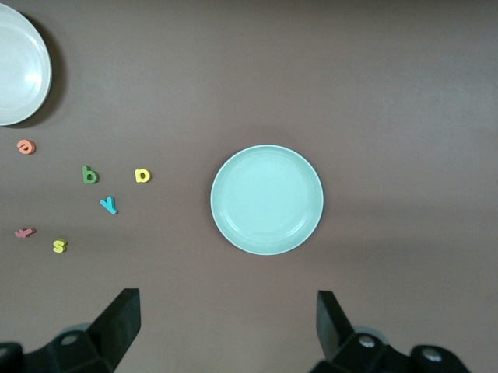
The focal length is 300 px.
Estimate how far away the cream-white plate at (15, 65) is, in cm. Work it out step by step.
True size ~ 16.4 cm
Edge pixels: (26, 18), (26, 119)
Size in the image = 119 - 18 = 101 px
Distance = focal length * true size / size in the image = 300 * 16.4 / 101 = 48.7 cm
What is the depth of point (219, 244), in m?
0.572
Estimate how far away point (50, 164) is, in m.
0.554
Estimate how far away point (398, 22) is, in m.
0.503
